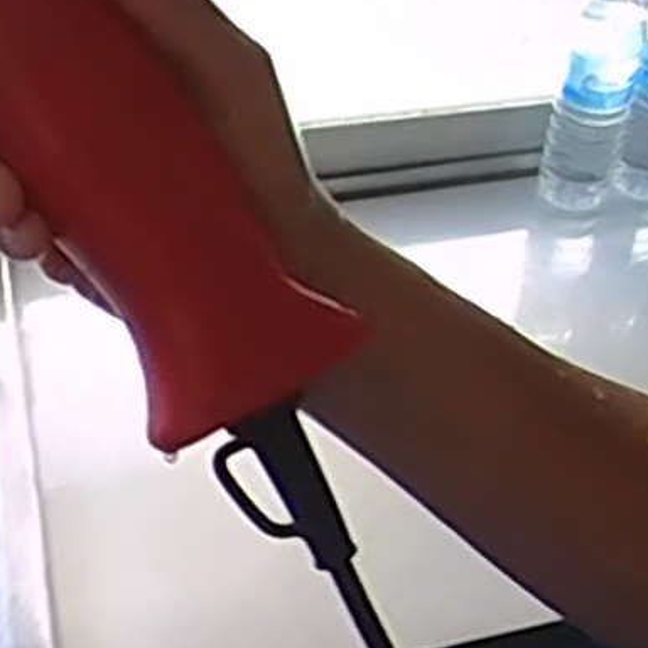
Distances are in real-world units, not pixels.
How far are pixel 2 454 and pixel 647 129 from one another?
22.57 inches

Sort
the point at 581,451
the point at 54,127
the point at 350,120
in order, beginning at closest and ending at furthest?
the point at 54,127
the point at 581,451
the point at 350,120

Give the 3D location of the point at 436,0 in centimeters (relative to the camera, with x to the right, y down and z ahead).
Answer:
(8.6, -24.7, 88.9)

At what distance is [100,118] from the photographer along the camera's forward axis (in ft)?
0.905

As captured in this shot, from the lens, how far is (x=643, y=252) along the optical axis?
3.203ft

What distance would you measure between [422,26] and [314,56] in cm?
9.1

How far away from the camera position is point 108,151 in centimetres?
27.6

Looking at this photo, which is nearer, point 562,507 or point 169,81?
point 169,81

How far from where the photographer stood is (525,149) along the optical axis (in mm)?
987

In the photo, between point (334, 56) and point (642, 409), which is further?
point (334, 56)

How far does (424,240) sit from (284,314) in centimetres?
72.2

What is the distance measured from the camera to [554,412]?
357 mm

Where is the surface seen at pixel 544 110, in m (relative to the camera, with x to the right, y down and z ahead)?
(0.180, -0.175, 0.953)

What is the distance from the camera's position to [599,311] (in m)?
1.008

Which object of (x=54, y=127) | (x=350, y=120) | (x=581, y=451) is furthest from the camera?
(x=350, y=120)

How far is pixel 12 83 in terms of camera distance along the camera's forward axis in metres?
0.270

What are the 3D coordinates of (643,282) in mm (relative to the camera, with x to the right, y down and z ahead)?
(267, -35, 976)

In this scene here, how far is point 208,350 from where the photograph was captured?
0.283 m

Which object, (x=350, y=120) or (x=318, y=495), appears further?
(x=350, y=120)

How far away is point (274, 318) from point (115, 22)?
0.081 m

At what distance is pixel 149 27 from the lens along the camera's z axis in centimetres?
28.3

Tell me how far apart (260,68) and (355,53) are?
0.653 m

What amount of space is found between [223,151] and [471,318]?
102 mm
